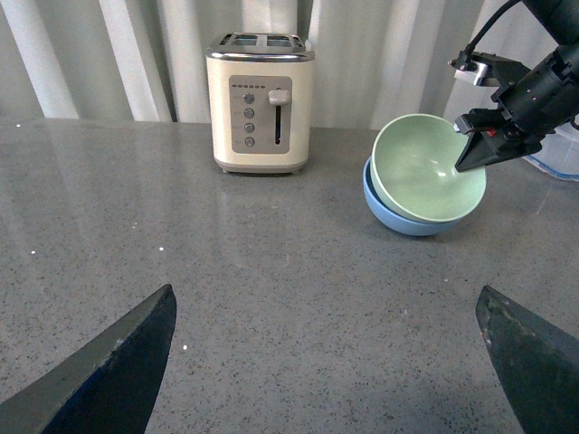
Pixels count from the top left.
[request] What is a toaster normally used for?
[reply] It is used for browning slices of bread with heat.
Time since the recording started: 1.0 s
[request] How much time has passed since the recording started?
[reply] 1.0 s have passed since the recording started.
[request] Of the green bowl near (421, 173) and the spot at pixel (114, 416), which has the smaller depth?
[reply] spot at pixel (114, 416)
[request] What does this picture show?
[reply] A robot gripper holds a pale green bowl tilted over a blue bowl on a speckled grey countertop, with a cream toaster standing near the back.
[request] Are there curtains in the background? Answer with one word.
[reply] Yes
